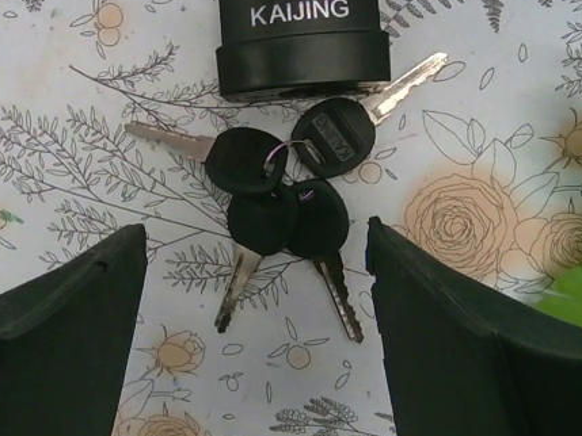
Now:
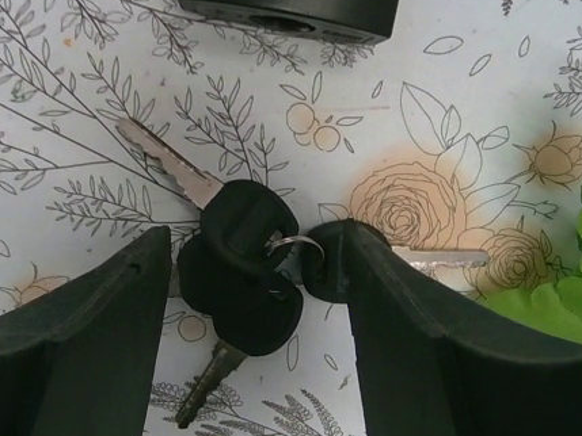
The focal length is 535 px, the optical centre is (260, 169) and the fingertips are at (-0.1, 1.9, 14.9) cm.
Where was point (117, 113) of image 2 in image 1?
[199, 192]
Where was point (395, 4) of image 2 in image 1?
[387, 53]
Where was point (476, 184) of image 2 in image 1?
[516, 180]
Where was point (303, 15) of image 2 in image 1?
[318, 82]
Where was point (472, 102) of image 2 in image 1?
[490, 111]
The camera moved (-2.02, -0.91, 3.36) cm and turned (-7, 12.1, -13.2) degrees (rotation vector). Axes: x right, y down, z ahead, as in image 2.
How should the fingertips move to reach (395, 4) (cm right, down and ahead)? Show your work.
In image 1: (387, 53)
Lens distortion: small
Without the rotation = (387, 53) rotated by (7, -12.1, 13.2) degrees = (305, 7)
Shift in x = 305 − 395 = -90 px
Pixels from centre = 305 − 260 = 45 px
Depth = (focal length × move right − pixels from centre × move ahead) / shift = (535 × (-2.02) − 45 × 3.36) / (-90) = (-1080.7 − 151.2) / (-90) = -1231.9 / (-90) = 13.7 cm
Right of the camera = (x − centre x) × depth / focal length = (395 − 260) × 13.7 / 535 = 3.5 cm
Down from the camera = (y − centre y) × depth / focal length = (4 − 169) × 13.7 / 535 = -4.2 cm
From the fingertips = (right, down, depth) − fingertips = (3.5, -4.2, 13.7) − (-0.1, 1.9, 14.9) = (3.6, -6.1, -1.2) cm
Between the fingers? no
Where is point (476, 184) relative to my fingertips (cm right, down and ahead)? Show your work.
In image 1: (516, 180)
Lens distortion: small
Without the rotation = (516, 180) rotated by (7, -12.1, 13.2) degrees = (388, 158)
Shift in x = 388 − 476 = -88 px
Pixels from centre = 388 − 260 = 128 px
Depth = (focal length × move right − pixels from centre × move ahead) / shift = (535 × (-2.02) − 128 × 3.36) / (-88) = (-1080.7 − 430.08) / (-88) = -1510.78 / (-88) = 17.2 cm
Right of the camera = (x − centre x) × depth / focal length = (476 − 260) × 17.2 / 535 = 6.9 cm
Down from the camera = (y − centre y) × depth / focal length = (184 − 169) × 17.2 / 535 = 0.5 cm
From the fingertips = (right, down, depth) − fingertips = (6.9, 0.5, 17.2) − (-0.1, 1.9, 14.9) = (7.0, -1.4, 2.3) cm
Between the fingers? no
